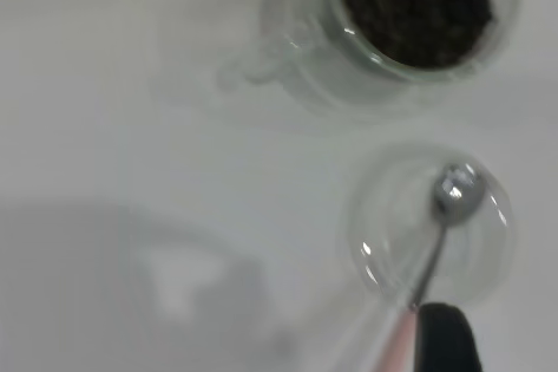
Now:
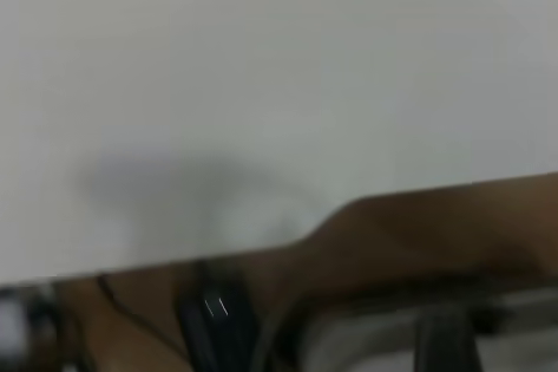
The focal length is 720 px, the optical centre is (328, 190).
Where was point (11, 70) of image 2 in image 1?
out of view
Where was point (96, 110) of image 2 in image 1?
out of view
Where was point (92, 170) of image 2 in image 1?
out of view
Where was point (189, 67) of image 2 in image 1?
out of view
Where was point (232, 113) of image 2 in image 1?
out of view
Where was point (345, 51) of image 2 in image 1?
out of view
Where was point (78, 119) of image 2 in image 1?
out of view
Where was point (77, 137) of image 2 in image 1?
out of view
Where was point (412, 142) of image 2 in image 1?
out of view
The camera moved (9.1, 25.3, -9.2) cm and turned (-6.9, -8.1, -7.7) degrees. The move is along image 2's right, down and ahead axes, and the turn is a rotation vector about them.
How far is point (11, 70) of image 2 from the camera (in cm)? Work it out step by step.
Same point in image 1: out of view, so can't triangulate
Estimated depth ~ 44.2 cm
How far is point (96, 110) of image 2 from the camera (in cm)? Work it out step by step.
Same point in image 1: out of view, so can't triangulate
Estimated depth ~ 45.1 cm
